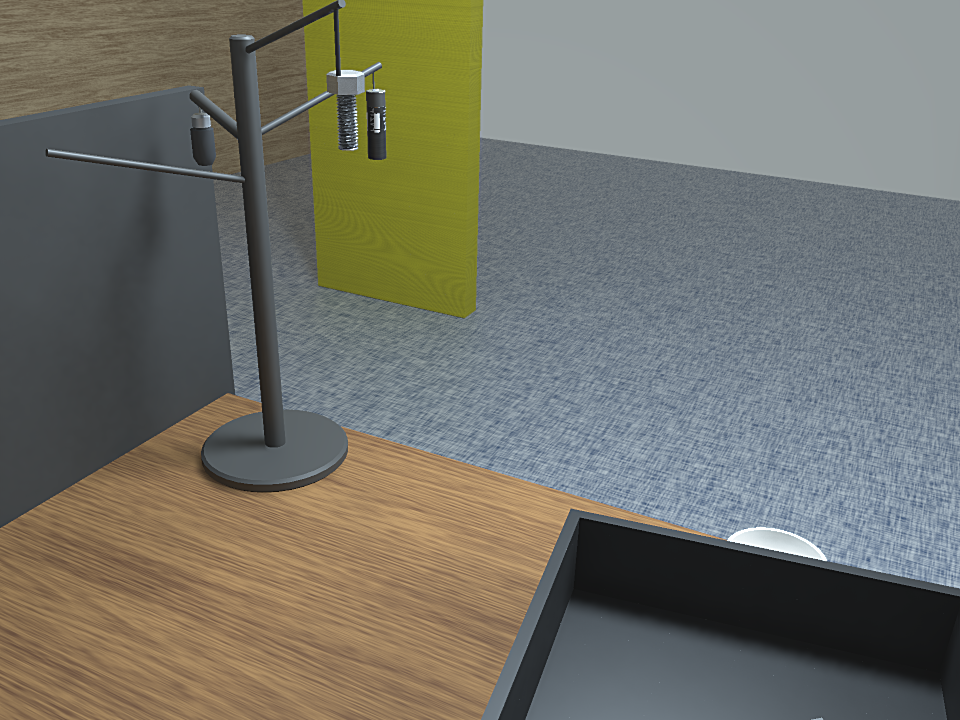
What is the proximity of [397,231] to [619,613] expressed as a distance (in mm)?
2360

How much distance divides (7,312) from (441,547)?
425 mm

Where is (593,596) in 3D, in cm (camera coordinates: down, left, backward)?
(19.5, -9.4, -75.7)

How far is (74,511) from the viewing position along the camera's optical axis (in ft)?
2.794

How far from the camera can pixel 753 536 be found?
2.614 ft

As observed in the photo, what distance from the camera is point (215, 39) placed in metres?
4.312

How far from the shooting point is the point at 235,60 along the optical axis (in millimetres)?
774

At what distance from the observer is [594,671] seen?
0.681 meters

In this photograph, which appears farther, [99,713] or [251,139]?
[251,139]

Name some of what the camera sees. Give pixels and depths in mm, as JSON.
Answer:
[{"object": "plug", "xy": [202, 139], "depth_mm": 861}]

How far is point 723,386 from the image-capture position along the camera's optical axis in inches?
102.22

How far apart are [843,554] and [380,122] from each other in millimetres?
1474

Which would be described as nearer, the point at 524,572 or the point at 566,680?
the point at 566,680

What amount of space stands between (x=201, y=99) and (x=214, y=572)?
0.429 m

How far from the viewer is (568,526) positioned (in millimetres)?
722

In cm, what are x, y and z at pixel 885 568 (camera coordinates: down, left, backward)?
(42.5, -82.7, -186.9)

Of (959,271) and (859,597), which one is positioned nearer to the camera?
(859,597)

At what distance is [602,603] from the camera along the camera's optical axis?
0.749 metres
